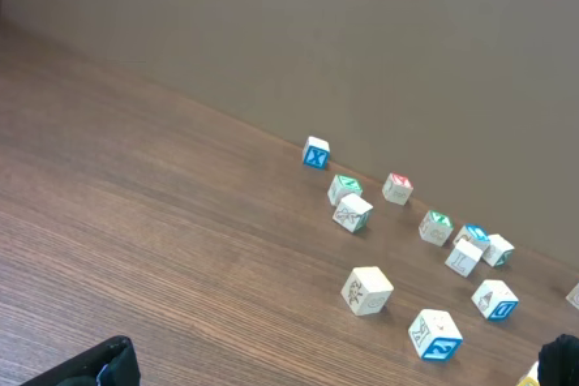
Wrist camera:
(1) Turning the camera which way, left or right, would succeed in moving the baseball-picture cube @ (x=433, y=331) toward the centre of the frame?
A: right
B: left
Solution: A: right
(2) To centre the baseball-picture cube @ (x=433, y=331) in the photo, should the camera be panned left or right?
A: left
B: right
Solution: B: right
